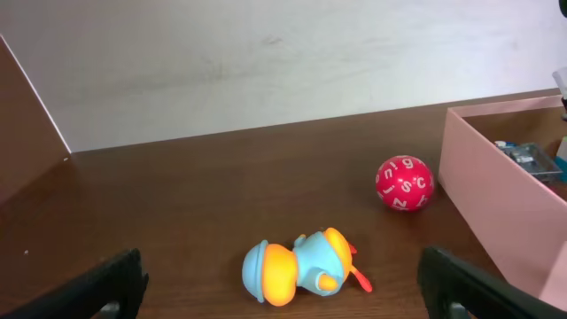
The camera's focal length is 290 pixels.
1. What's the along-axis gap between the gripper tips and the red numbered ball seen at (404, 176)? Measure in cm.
20.8
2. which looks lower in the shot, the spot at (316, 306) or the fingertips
the spot at (316, 306)
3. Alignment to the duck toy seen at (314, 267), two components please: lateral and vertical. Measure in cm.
2.6 to the right; 12.0 down
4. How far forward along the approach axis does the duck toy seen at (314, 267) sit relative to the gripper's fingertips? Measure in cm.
11.2
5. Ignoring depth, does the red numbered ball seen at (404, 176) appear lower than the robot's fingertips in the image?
no
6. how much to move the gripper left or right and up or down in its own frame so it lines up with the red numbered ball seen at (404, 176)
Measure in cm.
13.3 to the right; 8.4 down
